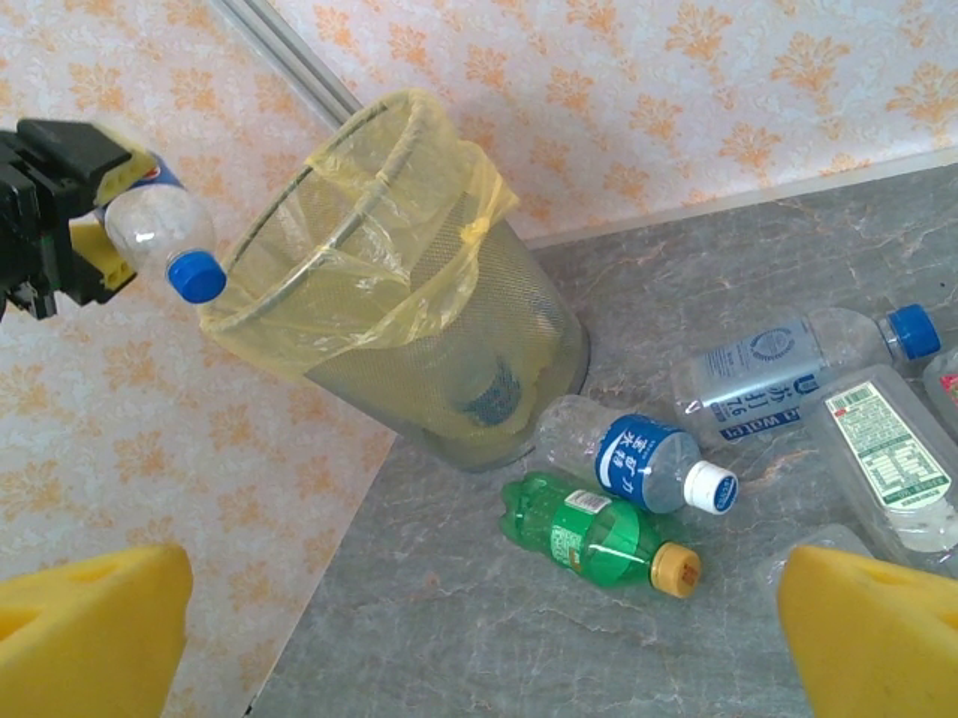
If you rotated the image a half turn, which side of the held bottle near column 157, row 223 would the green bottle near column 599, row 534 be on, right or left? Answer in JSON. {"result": "left"}
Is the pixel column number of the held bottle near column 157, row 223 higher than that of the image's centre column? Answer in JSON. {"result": "no"}
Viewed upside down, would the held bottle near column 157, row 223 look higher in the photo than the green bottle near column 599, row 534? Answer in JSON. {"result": "no"}
